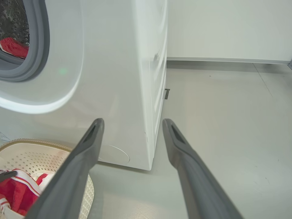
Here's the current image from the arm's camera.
Q1. the camera and the basket at 24,143 less than 0.7 m apart? Return a boolean.
A1. True

Q2. For this image, determine the depth of the machine at 115,75. Roughly is fine.
A2. 0.23 m

Q3. What distance separates the point at 214,16 from the machine at 115,75? Roughly is fine.
A3. 0.62 m

Q4. How far from the camera would you say the point at 37,68 is? Roughly is fine.
A4. 0.26 m

Q5. How much distance lies between the point at 37,126 and the basket at 24,143, point to point? Roughly is fine.
A5. 0.07 m

Q6. Which is nearer to us in this shot, the point at 264,204 or the point at 255,146?
A6. The point at 264,204

Q7. Could you estimate how far the point at 214,16 is from the camera? Roughly is fine.
A7. 0.66 m

